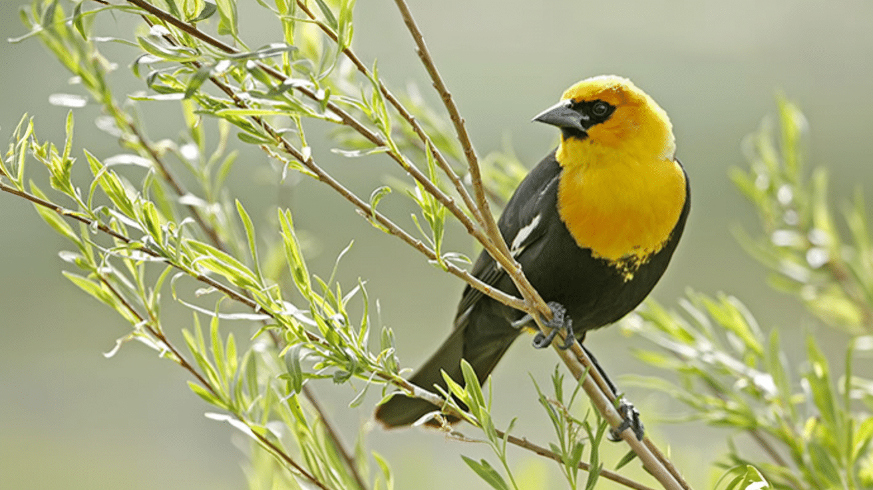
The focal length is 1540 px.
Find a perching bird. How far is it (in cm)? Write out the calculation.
Pixel: (574, 230)
Edge pixels: (394, 426), (663, 112)
Apparent size = √((663 − 394)² + (426 − 112)²) = 413 px
True size ≈ 18.5 cm
Distance = focal length × true size ÷ apparent size = 1540 × 18.5 ÷ 413 = 69.0 cm
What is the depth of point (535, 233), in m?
0.696
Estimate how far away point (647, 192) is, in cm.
66.8
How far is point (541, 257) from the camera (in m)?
0.690
